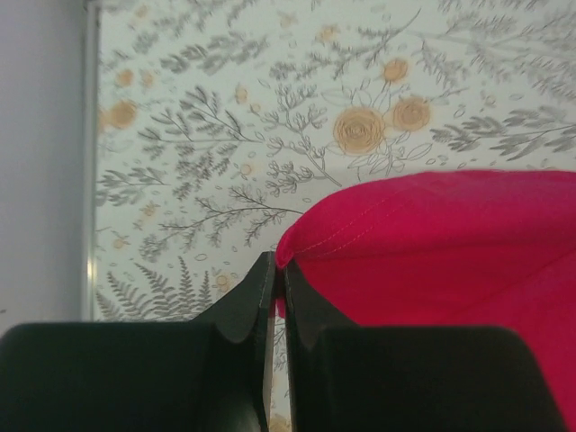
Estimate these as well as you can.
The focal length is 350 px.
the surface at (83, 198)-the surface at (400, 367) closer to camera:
the surface at (400, 367)
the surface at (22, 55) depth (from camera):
12.9 inches
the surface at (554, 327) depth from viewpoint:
8.1 inches
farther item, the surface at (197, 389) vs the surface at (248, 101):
the surface at (248, 101)
